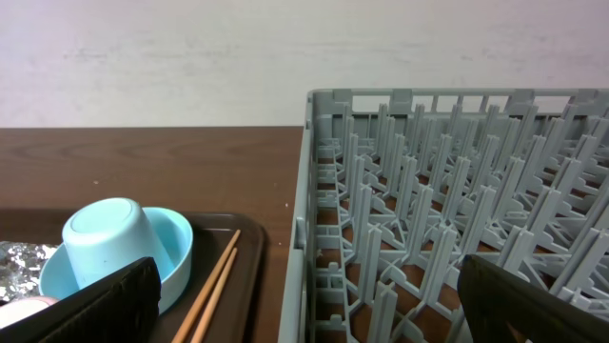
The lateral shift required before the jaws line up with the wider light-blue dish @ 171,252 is 13.0 centimetres left.
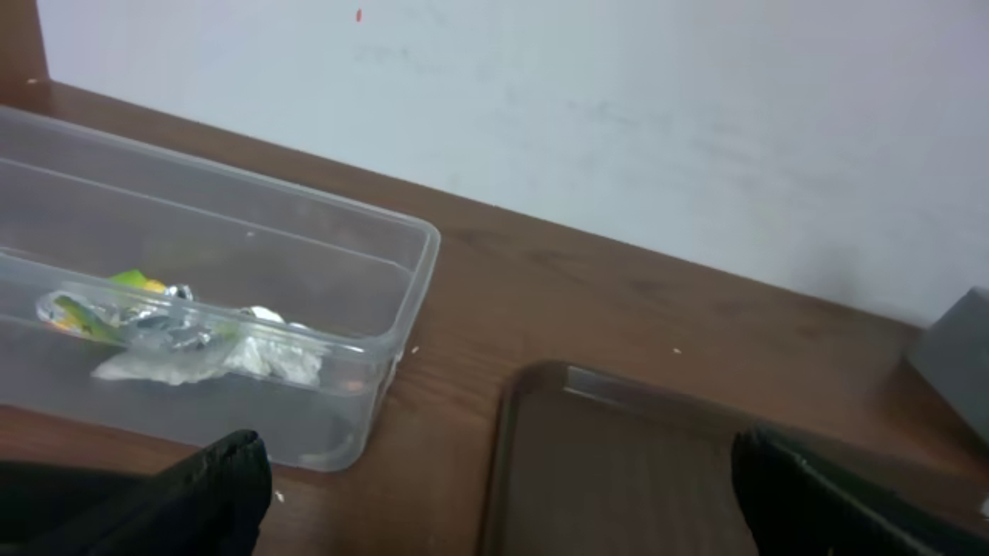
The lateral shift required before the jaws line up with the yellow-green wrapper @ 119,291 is 15.5 centimetres left.
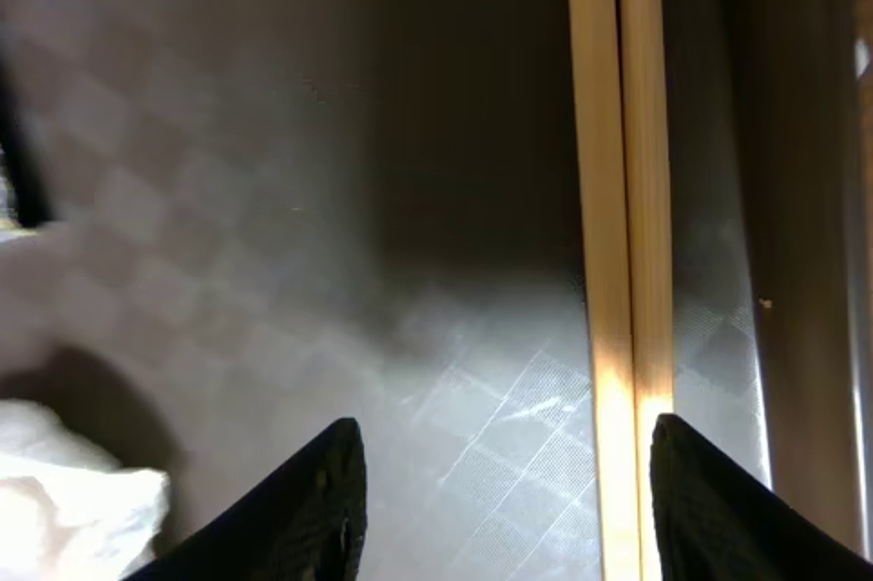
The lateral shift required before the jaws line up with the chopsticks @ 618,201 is 2.1 centimetres right.
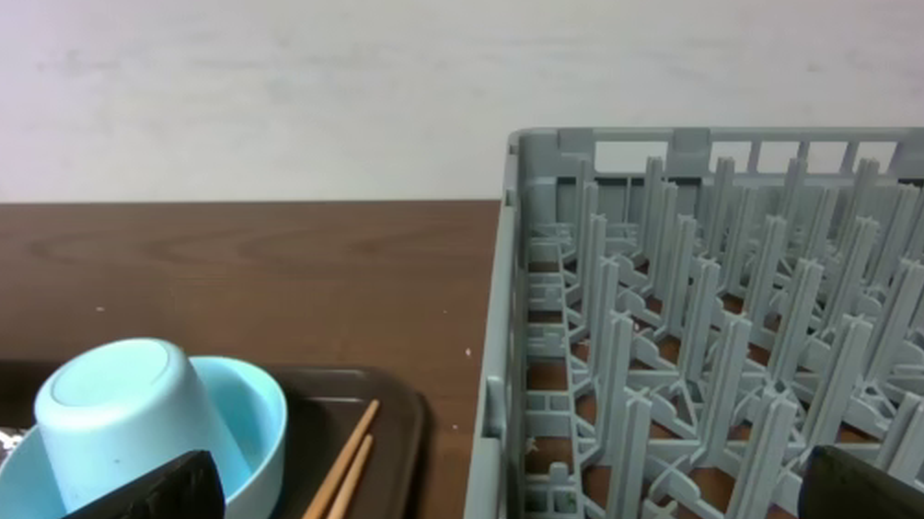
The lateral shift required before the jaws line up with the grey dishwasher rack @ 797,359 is 16.9 centimetres right.
